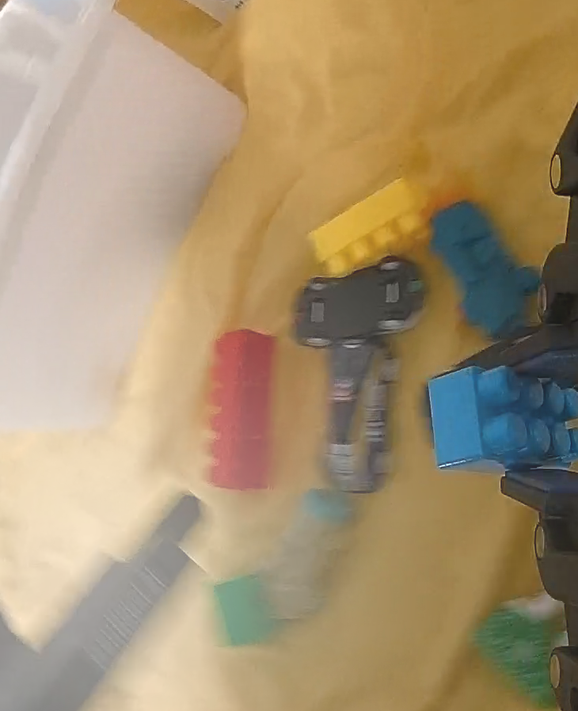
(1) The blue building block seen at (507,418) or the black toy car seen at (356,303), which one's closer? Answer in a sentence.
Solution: From the camera's viewpoint, the closer of the black toy car seen at (356,303) and the blue building block seen at (507,418) is the blue building block.
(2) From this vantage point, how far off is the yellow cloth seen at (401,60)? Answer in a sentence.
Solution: Relative to the camera, the yellow cloth seen at (401,60) sits at a depth of 267 millimetres.
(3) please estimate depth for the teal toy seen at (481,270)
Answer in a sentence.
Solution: The teal toy seen at (481,270) has a depth from the camera of 213 millimetres.
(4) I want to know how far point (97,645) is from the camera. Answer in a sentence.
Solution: From the viewpoint of this photo, point (97,645) is 138 millimetres away.
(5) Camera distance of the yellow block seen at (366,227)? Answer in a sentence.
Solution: Along the camera's viewing axis, the yellow block seen at (366,227) is 244 millimetres out.
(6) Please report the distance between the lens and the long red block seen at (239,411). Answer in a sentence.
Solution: The estimated depth of the long red block seen at (239,411) from the camera is 269 millimetres.
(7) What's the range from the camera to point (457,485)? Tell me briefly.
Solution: The range from the camera to point (457,485) is 218 millimetres.
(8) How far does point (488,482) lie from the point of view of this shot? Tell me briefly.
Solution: From the lens, point (488,482) is about 209 millimetres away.
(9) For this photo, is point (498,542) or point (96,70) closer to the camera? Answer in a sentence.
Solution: Between point (498,542) and point (96,70), the one that comes first in depth is point (498,542).
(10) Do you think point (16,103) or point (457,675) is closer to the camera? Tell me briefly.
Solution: Depth-wise, of point (16,103) and point (457,675), the nearer is point (457,675).
